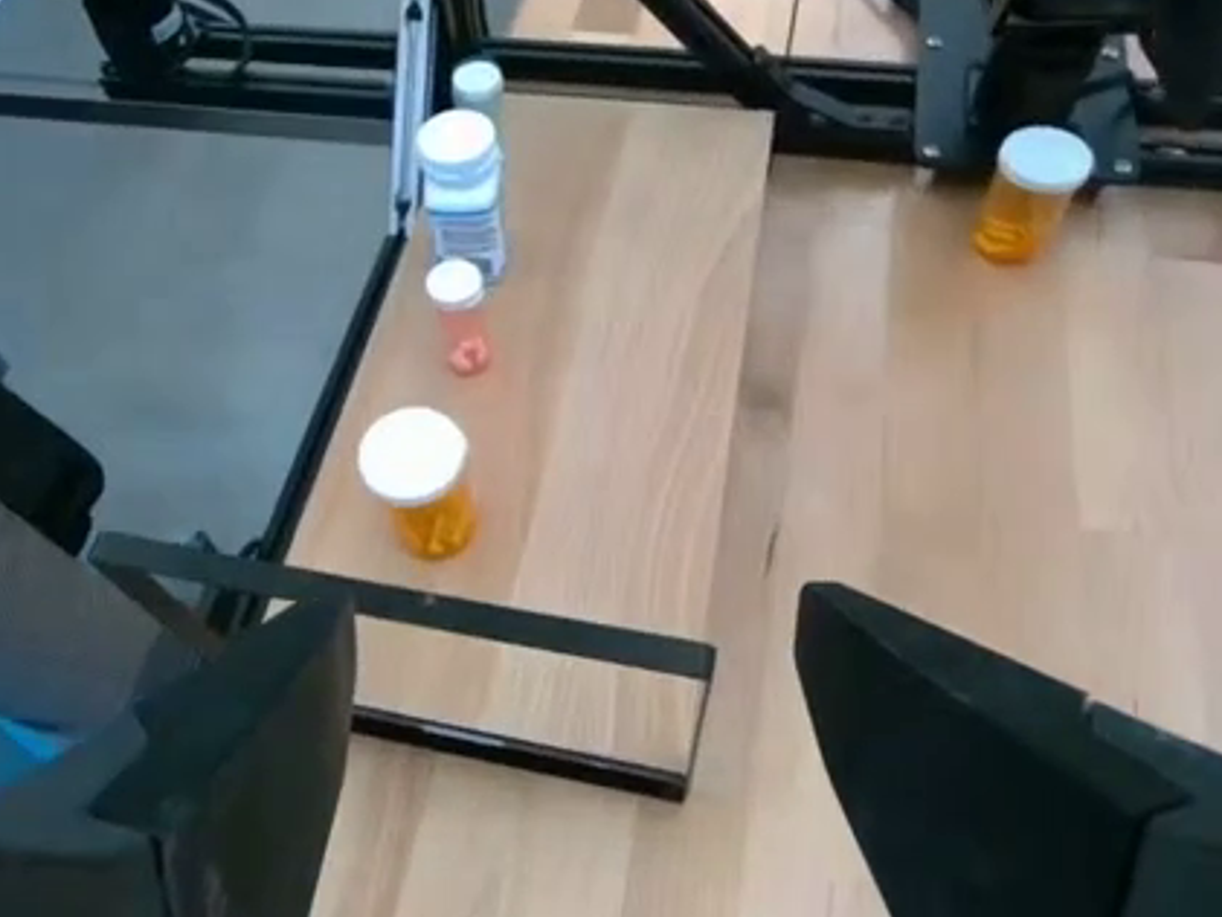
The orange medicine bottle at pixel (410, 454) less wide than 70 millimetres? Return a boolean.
True

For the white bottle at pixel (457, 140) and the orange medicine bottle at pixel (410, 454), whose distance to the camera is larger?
The white bottle

